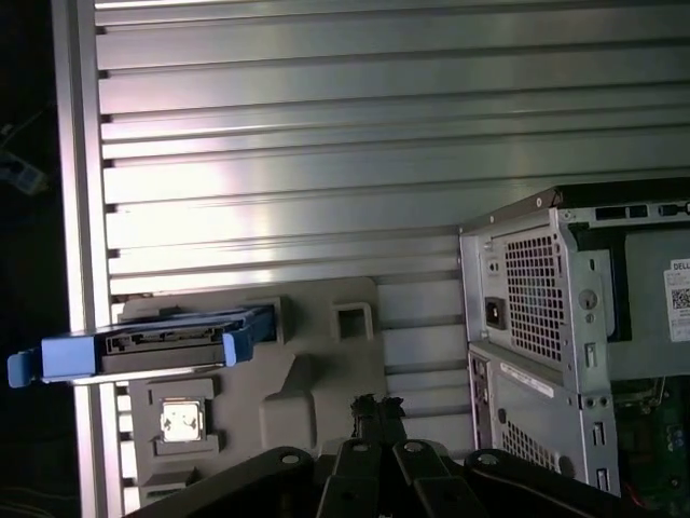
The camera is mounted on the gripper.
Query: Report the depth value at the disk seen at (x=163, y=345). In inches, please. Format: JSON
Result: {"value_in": 8.5}
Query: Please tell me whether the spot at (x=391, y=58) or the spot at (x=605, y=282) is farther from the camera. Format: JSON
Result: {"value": "spot at (x=391, y=58)"}
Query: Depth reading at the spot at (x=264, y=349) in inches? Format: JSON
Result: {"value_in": 14.4}
